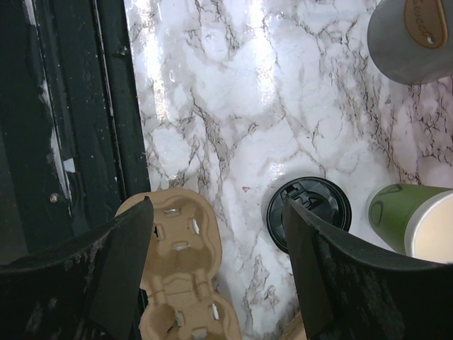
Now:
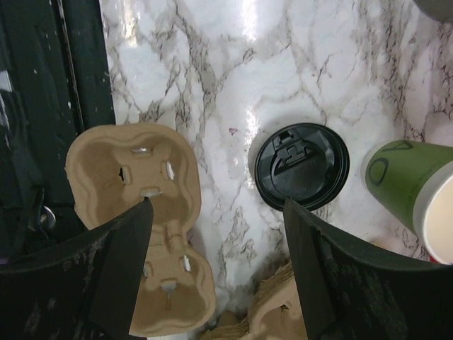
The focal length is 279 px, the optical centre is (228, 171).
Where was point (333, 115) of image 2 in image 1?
[330, 168]
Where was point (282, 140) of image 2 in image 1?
[288, 193]
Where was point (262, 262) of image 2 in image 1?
[285, 308]
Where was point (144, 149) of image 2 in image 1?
[174, 210]
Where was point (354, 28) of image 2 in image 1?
[335, 98]
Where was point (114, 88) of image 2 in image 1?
[149, 163]
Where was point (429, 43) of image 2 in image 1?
[404, 102]
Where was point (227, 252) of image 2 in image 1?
[251, 299]
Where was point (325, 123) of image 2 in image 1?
[324, 175]
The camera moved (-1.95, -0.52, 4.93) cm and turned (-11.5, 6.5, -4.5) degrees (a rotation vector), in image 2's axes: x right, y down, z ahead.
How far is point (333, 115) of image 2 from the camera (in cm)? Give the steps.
Match in image 1: (330, 168)
Lens distortion: small
Without the rotation = (330, 168) rotated by (11.5, -6.5, 4.5) degrees = (299, 119)
Disparity in x = 299 - 333 = -34 px
Pixels from centre = 299 - 228 = 71 px
Depth = (focal length * move right - pixels from centre * move ahead) / disparity = (279 * (-1.95) - 71 * 4.93) / (-34) = (-544.05 - 350.03) / (-34) = -894.08 / (-34) = 26.3 cm
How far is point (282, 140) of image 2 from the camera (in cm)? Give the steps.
Match in image 1: (288, 193)
Lens distortion: small
Without the rotation = (288, 193) rotated by (11.5, -6.5, 4.5) degrees = (256, 140)
Disparity in x = 256 - 282 = -26 px
Pixels from centre = 256 - 228 = 28 px
Depth = (focal length * move right - pixels from centre * move ahead) / disparity = (279 * (-1.95) - 28 * 4.93) / (-26) = (-544.05 - 138.04) / (-26) = -682.09 / (-26) = 26.2 cm
